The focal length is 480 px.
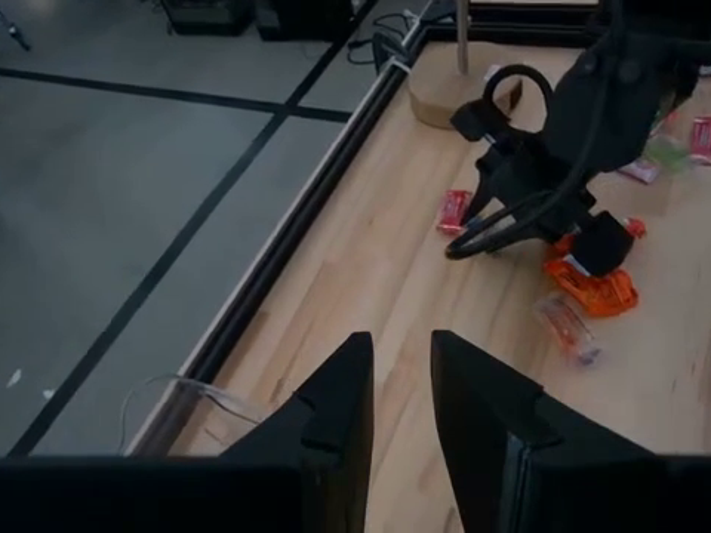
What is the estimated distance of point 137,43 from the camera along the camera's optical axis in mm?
2937

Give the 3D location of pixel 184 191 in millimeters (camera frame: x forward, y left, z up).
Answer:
(2005, 718, 314)

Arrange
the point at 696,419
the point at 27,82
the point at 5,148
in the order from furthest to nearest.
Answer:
the point at 27,82, the point at 5,148, the point at 696,419

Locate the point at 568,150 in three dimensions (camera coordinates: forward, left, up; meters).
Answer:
(0.310, -0.137, 0.075)

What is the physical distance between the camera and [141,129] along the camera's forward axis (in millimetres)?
2356

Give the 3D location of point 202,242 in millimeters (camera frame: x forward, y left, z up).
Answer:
(1798, 577, 92)

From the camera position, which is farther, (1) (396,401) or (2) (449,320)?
(2) (449,320)

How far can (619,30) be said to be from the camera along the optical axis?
0.935ft

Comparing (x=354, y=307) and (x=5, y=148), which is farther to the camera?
(x=5, y=148)

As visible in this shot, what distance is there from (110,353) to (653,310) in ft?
5.285

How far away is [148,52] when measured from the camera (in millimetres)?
2825

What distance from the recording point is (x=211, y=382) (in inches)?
17.80

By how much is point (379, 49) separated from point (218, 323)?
1.522 feet

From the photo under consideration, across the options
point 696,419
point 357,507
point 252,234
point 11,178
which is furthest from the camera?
point 11,178

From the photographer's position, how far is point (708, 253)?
1.390 feet

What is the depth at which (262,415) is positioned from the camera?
1.389 ft

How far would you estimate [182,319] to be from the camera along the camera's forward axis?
1599 millimetres

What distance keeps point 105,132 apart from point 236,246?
1229 mm

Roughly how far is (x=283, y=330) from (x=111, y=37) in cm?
335.7

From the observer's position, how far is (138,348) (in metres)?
1.568

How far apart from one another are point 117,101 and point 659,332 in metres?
2.830

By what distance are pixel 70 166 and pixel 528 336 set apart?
249.2 centimetres

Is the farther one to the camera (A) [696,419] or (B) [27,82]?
(B) [27,82]
